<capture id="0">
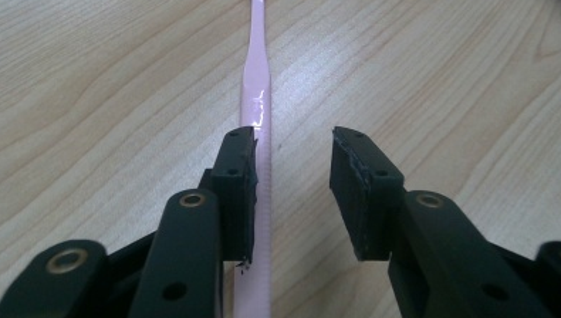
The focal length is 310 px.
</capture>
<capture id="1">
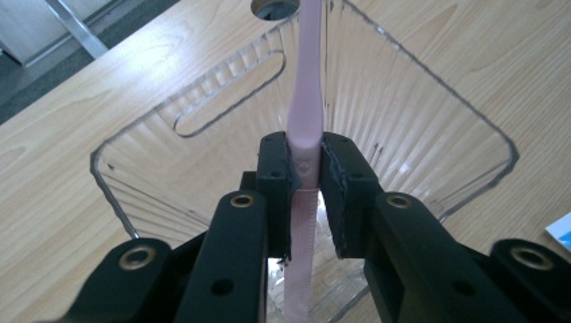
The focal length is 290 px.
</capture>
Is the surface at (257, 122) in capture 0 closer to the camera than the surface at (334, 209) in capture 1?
no

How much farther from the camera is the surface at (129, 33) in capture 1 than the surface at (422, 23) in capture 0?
40.3 inches

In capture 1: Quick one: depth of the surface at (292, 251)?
4.1 inches

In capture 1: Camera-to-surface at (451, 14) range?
10.0 inches

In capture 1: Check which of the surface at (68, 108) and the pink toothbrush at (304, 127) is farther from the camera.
the surface at (68, 108)

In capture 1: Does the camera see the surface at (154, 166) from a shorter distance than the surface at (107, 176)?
no

